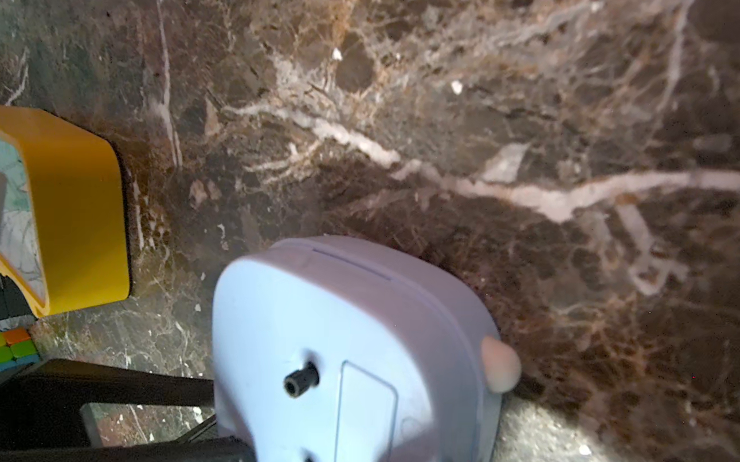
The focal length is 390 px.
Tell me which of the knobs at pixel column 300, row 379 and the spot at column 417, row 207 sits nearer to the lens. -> That would be the knobs at pixel column 300, row 379.
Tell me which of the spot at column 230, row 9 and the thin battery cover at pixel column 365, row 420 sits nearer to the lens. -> That would be the thin battery cover at pixel column 365, row 420.
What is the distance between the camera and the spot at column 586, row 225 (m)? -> It's roughly 0.089 meters from the lens.
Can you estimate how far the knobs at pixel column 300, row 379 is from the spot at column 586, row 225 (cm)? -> My estimate is 8.0 centimeters.
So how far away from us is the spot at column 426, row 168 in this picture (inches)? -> Roughly 4.6 inches from the viewpoint.
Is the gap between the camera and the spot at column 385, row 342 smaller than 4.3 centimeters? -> no
